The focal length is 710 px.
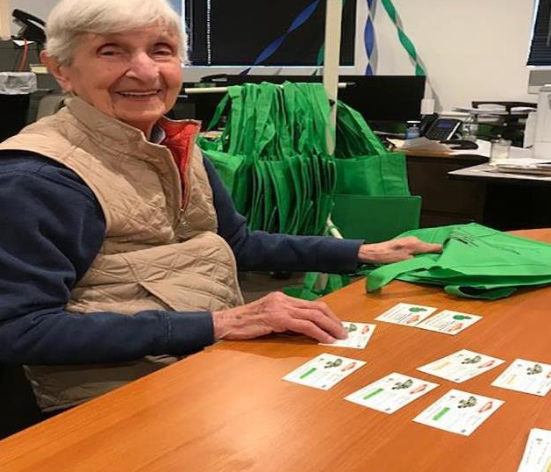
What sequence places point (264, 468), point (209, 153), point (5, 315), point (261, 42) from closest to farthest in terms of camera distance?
point (264, 468) → point (5, 315) → point (209, 153) → point (261, 42)

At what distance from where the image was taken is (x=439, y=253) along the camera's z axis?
1.51 metres

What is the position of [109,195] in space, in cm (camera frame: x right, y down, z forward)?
(-29, -7, 124)

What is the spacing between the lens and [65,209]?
1.17m

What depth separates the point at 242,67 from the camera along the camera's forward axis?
5.62 m

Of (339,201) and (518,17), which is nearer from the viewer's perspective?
(339,201)

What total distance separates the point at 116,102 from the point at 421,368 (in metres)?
0.75

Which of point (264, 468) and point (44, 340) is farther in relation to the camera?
point (44, 340)

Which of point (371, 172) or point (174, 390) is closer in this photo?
point (174, 390)

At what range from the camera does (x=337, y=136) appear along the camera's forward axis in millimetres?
2166

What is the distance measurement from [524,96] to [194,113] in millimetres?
2085

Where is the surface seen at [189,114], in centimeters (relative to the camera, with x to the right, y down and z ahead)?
(-54, -77, 452)

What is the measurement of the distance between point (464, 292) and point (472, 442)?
54 centimetres

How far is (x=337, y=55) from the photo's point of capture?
85.0 inches

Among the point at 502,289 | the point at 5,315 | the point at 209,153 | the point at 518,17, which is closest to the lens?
the point at 5,315

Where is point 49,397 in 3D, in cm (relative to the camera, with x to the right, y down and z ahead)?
(-39, 28, 124)

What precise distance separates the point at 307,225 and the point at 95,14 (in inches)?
35.2

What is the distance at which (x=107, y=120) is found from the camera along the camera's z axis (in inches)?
50.6

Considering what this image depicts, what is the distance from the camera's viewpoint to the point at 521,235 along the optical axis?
173cm

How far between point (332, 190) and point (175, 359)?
866mm

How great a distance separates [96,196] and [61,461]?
56cm

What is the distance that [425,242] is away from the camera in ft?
5.08

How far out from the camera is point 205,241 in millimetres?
1423
